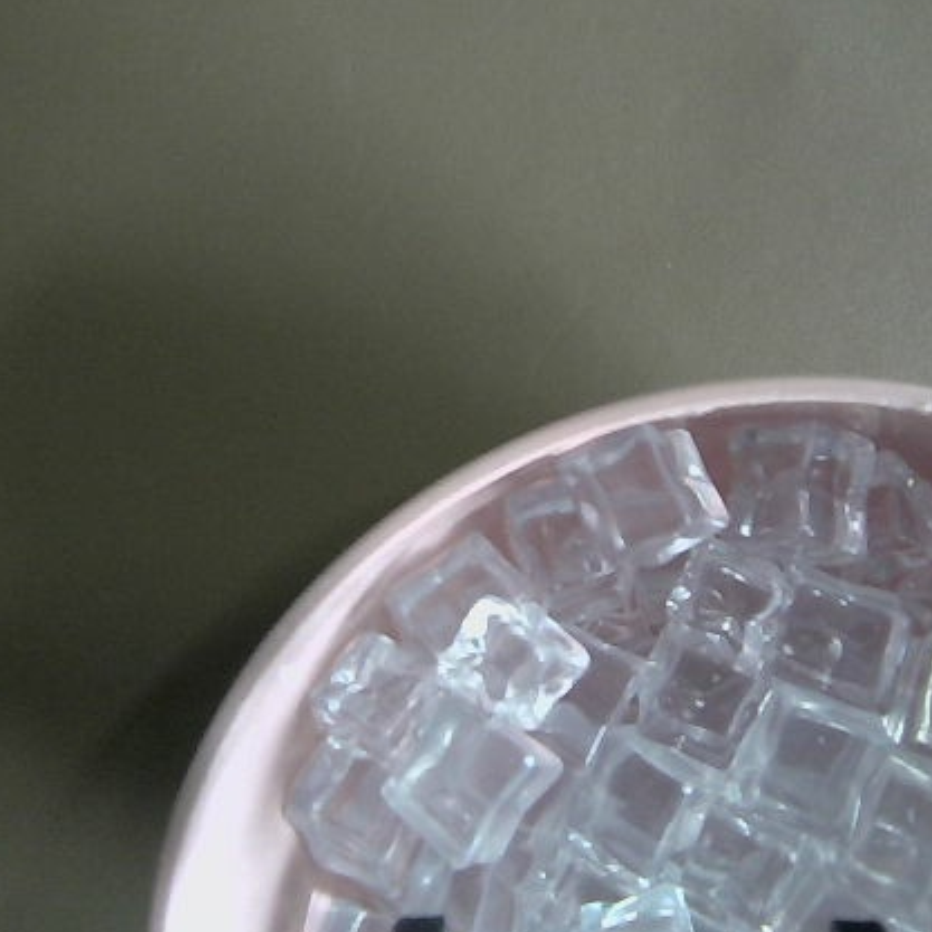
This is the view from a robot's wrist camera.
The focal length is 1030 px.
Operator: The ice cube at (x=512, y=658) — how wide is it in reality?
Robot: Close to 0.9 inches.
Operator: How far from the camera would you say the ice cube at (x=512, y=658) is?
Robot: The camera is 7.5 inches from the ice cube at (x=512, y=658).
